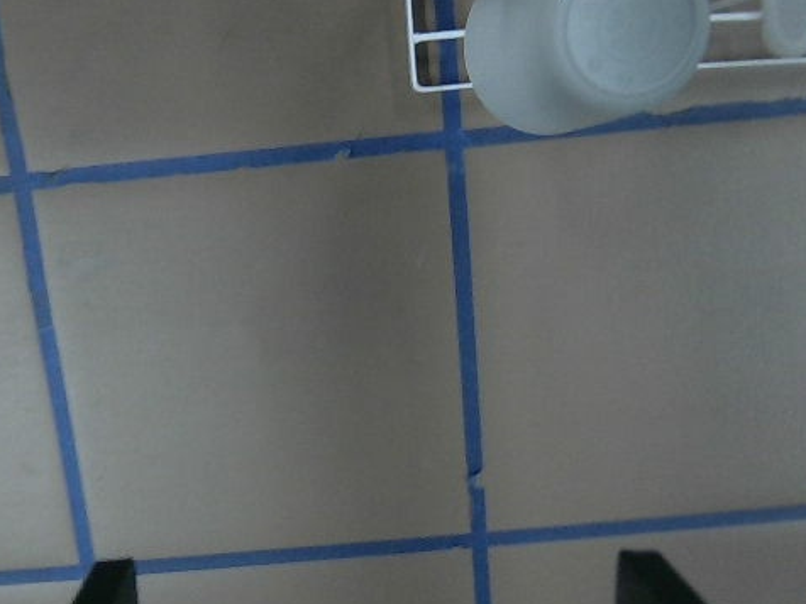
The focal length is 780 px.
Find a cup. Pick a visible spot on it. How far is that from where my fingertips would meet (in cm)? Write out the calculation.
Where the fingertips would meet: pixel (372, 578), depth ≈ 16.0 cm
Cup: pixel (586, 34), depth ≈ 25.6 cm
Forward = object depth - fingertip depth = 25.6 - 16.0 = 9.6 cm
Right of the fingertips ≈ 7.7 cm
Down from the fingertips ≈ -14.2 cm
Total distance = √(forward² + right² + down²) = √(9.6² + 7.7² + (-14.2)²) = 18.8 cm
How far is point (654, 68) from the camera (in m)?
0.258
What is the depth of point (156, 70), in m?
0.417
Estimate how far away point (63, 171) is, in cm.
43.0
